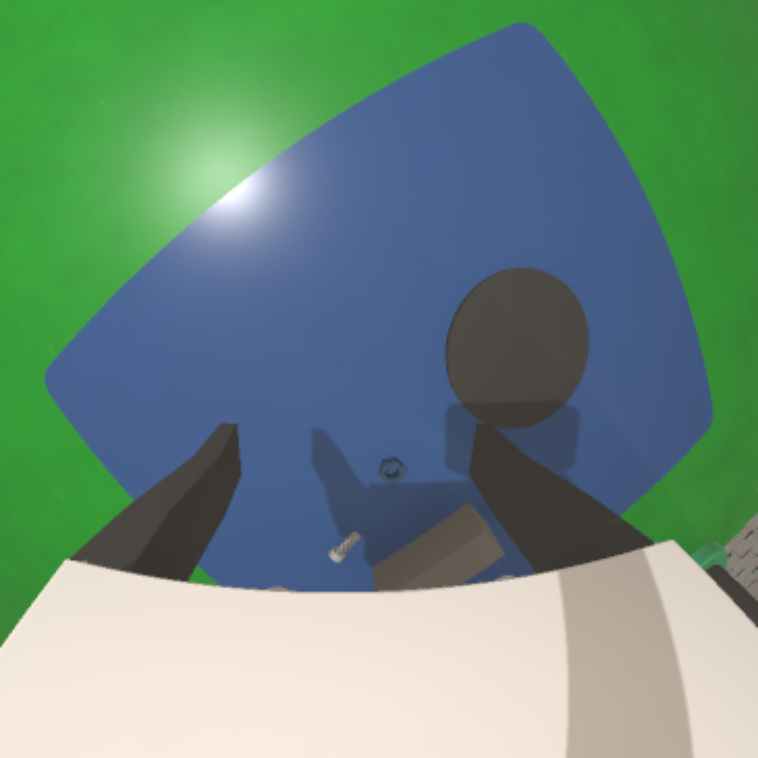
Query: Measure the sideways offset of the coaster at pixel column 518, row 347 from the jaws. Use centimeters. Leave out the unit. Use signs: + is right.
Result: 9
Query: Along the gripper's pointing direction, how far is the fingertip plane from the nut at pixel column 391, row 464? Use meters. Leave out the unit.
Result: 0.07
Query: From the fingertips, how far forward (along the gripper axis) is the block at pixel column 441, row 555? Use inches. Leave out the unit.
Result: 2
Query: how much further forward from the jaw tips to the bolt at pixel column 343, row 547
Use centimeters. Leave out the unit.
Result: 7
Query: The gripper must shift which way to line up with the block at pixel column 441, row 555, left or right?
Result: right
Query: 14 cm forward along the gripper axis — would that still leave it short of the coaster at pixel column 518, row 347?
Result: Nope
